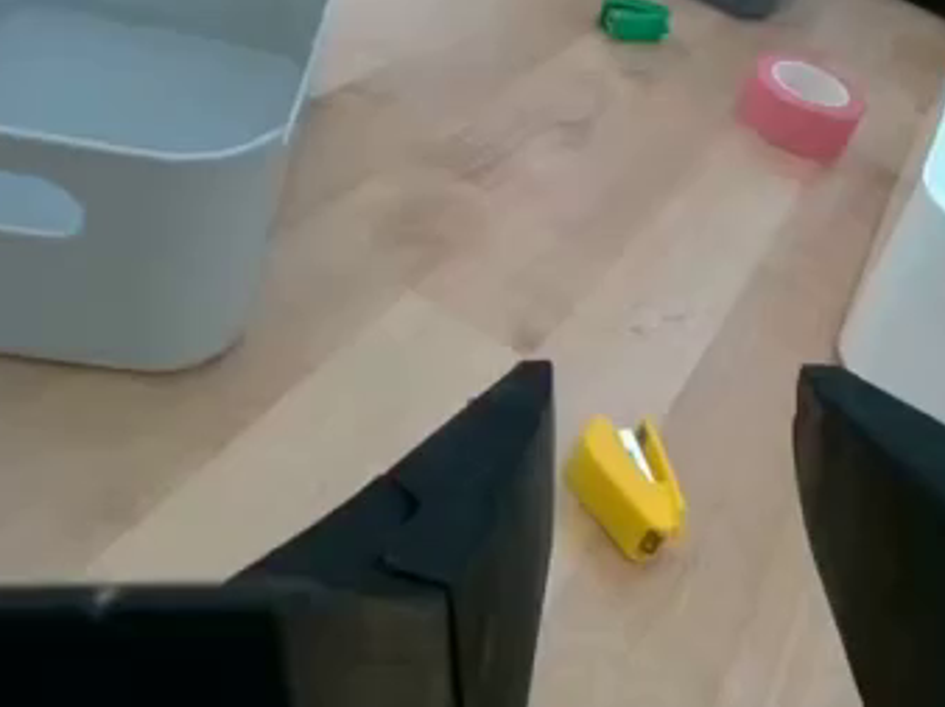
Which side of the frame should the arm head for if it wants to avoid the red tape roll: left or right?
(a) left
(b) right
=> a
To bring the red tape roll and the gripper together by moving only the gripper, which way should it go in the camera view: left or right?
(a) left
(b) right
=> b
